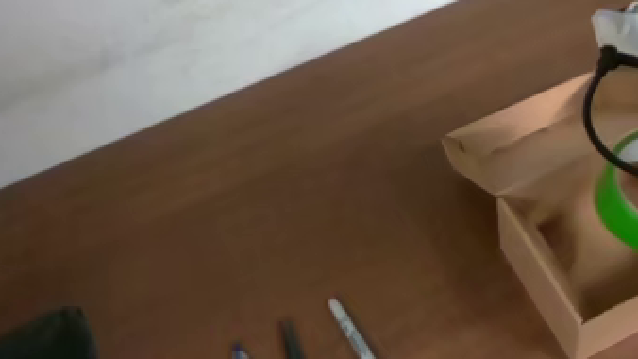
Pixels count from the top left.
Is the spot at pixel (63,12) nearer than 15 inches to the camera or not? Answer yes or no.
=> No.
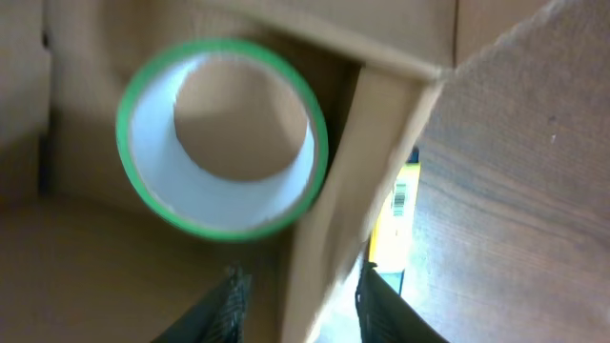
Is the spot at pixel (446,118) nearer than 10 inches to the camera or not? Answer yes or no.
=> Yes.
